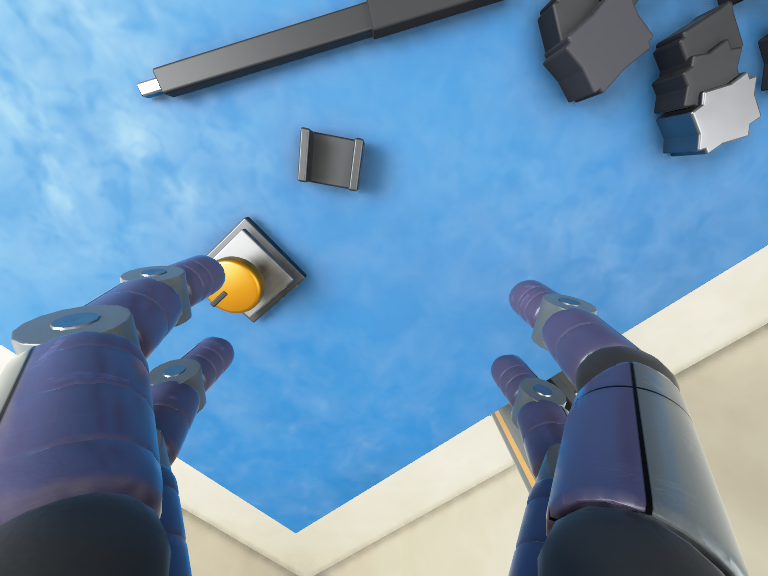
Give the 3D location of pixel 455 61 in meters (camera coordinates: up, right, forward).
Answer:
(0.189, 0.060, 0.243)

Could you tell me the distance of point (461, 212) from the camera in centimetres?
28.7

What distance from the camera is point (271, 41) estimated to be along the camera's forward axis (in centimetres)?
22.4

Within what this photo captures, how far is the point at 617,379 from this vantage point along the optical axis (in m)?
0.068

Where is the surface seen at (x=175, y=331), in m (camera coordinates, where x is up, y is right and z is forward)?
(-0.049, -0.233, 0.326)

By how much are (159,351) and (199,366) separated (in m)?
0.273

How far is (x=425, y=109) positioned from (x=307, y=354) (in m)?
0.279

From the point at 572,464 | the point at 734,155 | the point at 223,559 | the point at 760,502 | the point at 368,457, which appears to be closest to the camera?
the point at 572,464

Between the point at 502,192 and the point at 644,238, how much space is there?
0.529 ft

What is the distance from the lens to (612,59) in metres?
0.217

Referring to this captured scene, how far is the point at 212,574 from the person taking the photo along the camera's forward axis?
144.4cm

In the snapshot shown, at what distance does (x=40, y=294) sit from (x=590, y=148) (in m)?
0.569

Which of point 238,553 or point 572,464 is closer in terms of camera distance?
point 572,464

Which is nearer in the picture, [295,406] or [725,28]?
[725,28]

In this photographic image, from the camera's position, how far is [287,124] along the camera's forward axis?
25.6 centimetres

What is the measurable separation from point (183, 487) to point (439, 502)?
4.300 ft

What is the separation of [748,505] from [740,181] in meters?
1.269

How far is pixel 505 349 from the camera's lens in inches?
13.58

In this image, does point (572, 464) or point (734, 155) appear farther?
point (734, 155)

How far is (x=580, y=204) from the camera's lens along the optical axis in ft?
0.942

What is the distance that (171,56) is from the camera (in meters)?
0.237

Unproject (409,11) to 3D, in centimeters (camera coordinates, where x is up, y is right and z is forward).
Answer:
(20.5, 1.9, 21.6)

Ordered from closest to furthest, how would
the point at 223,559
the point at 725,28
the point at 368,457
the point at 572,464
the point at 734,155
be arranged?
the point at 572,464 < the point at 725,28 < the point at 734,155 < the point at 368,457 < the point at 223,559
